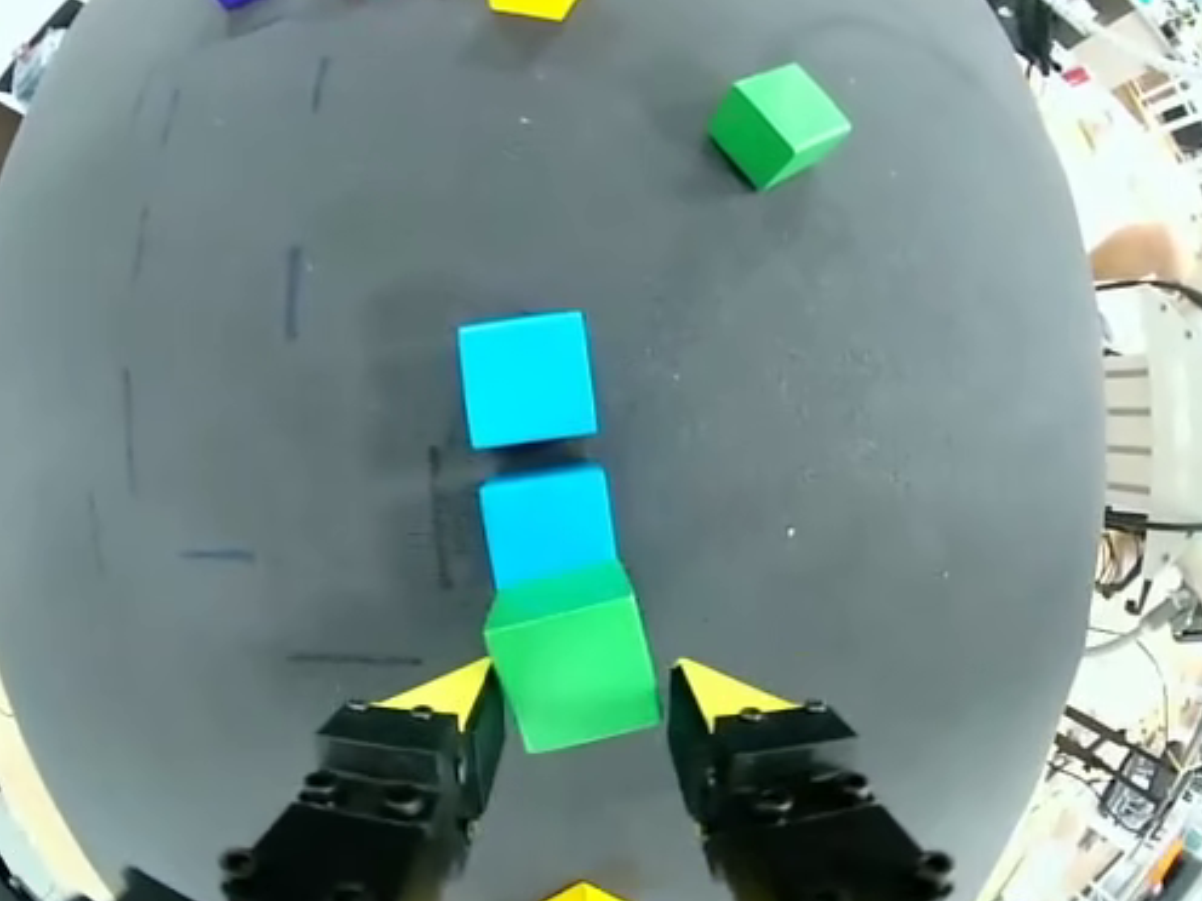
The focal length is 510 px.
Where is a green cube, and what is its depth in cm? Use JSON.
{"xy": [774, 124], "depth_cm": 11.7}
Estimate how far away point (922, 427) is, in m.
0.16
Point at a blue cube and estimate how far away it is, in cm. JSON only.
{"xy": [527, 379], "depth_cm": 11.8}
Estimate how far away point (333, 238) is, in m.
0.14
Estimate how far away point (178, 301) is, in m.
0.14
